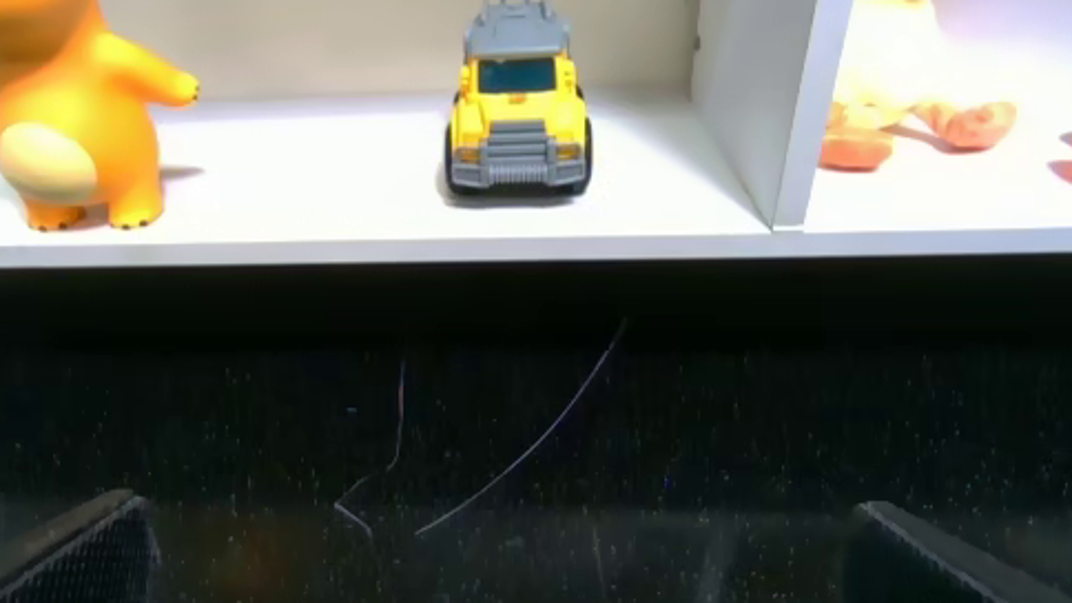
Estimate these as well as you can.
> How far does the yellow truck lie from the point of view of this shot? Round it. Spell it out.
thirty-one centimetres
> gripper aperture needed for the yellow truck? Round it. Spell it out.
six centimetres
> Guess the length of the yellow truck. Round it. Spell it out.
eight centimetres
